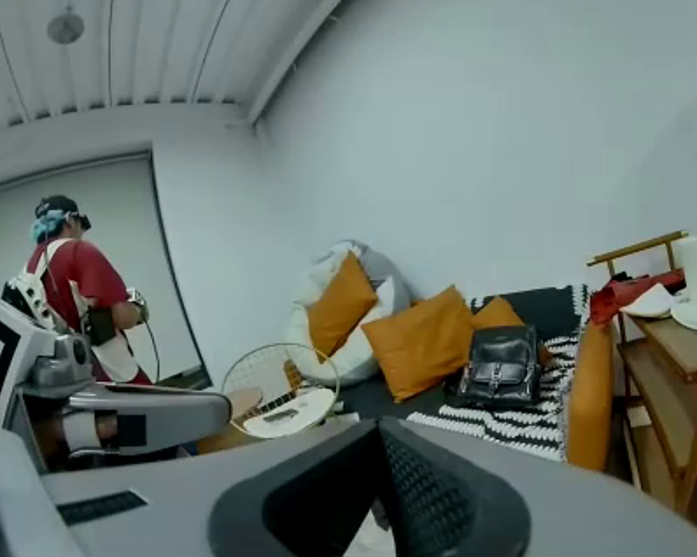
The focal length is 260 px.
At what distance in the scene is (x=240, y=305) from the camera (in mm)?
2169

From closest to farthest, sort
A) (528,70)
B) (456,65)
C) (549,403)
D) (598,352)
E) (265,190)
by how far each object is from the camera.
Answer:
(598,352)
(549,403)
(528,70)
(456,65)
(265,190)

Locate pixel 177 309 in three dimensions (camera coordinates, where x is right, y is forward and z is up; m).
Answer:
(-1.449, 2.071, -0.247)

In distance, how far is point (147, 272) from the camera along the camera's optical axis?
77.56 inches

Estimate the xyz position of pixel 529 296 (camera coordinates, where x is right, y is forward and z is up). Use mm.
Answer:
(789, 997, -77)

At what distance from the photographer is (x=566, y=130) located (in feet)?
2.436

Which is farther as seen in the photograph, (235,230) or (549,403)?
(235,230)

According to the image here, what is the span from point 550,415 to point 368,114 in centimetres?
172.6

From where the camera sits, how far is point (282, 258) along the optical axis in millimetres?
2450

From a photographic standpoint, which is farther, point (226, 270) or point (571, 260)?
point (226, 270)

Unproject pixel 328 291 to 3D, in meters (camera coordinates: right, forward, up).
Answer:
(-0.113, 1.474, -0.073)

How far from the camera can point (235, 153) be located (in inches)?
91.64

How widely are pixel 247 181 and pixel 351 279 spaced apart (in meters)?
1.663

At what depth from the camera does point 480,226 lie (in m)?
1.133

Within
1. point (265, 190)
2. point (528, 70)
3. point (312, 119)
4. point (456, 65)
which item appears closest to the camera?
point (528, 70)

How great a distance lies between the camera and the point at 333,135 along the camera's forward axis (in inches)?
68.50

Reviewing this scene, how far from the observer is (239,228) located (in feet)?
7.407

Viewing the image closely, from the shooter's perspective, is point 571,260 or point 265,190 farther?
point 265,190

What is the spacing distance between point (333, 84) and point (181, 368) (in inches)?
97.57

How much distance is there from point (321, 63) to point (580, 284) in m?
2.154

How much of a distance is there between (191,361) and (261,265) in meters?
1.027

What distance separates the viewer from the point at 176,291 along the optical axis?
2084 millimetres

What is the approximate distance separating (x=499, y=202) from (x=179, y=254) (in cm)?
221.6
